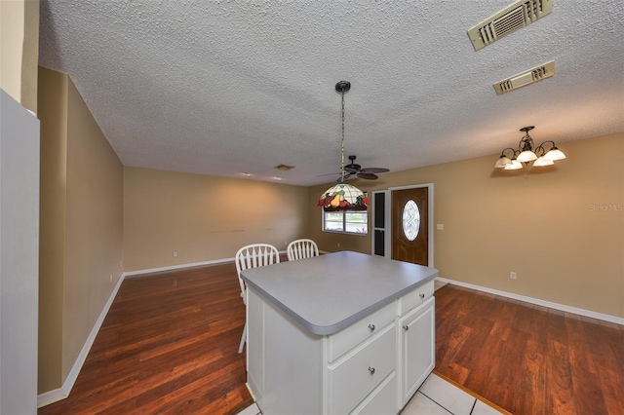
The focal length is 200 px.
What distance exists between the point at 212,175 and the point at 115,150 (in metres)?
2.06

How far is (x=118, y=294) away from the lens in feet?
10.7

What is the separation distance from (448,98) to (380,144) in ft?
3.84

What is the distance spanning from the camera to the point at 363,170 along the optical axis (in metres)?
2.68

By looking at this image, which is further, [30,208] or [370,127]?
[370,127]

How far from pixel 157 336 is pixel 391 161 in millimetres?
4209

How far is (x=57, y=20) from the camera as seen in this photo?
41.9 inches

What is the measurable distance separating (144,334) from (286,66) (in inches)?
117

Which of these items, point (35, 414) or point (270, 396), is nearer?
point (35, 414)

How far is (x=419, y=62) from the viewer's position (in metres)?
1.36

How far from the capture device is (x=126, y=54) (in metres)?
1.30

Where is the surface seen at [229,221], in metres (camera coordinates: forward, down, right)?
(5.50, 0.38, -2.22)

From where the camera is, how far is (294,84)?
1.58m

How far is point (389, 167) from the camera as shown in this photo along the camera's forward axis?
4.32 meters

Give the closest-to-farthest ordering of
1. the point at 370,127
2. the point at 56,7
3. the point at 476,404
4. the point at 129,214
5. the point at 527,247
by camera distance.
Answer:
the point at 56,7, the point at 476,404, the point at 370,127, the point at 527,247, the point at 129,214

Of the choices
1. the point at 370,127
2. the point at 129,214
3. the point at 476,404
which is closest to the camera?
the point at 476,404

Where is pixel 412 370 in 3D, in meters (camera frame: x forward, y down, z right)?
(1.44, 1.15, 0.71)

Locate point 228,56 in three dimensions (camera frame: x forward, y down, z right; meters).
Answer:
(1.31, -0.97, -0.53)

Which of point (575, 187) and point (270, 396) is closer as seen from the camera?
point (270, 396)

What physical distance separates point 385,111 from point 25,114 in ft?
7.30

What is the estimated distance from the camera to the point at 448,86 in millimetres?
1604

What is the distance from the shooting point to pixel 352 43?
1205 millimetres

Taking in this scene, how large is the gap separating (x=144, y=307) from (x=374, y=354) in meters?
3.23
